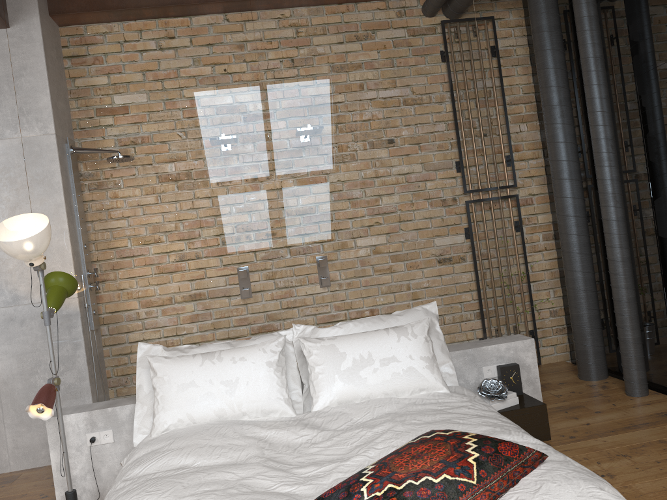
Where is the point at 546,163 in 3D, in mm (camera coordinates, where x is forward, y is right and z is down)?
(4808, 1776, -724)

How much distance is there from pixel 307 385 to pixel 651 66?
276cm

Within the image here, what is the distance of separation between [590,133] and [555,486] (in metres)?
2.71

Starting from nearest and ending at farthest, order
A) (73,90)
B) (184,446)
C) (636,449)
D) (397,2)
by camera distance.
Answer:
(184,446)
(636,449)
(73,90)
(397,2)

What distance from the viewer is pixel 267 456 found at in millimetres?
2399

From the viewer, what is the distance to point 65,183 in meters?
3.36

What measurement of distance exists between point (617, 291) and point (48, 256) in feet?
11.4

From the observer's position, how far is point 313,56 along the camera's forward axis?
355 cm

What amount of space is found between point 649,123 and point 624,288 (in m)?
1.03

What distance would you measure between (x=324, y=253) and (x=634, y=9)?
7.92ft

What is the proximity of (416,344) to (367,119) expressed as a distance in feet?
4.71

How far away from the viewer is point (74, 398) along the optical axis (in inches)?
132

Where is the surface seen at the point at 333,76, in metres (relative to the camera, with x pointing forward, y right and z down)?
(3.57, 0.00, -1.07)

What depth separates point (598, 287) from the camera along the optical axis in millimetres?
4314

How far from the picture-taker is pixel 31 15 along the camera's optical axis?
3346 millimetres

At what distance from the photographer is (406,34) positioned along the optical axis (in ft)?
11.9

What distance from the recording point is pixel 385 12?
3.61m

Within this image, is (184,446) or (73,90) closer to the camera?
(184,446)

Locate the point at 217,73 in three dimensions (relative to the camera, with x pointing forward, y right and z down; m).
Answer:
(3.48, -0.70, -1.06)

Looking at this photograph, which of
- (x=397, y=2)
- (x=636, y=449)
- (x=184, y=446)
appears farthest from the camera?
(x=397, y=2)

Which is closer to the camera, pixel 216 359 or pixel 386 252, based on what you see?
pixel 216 359

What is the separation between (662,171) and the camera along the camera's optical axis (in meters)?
3.48
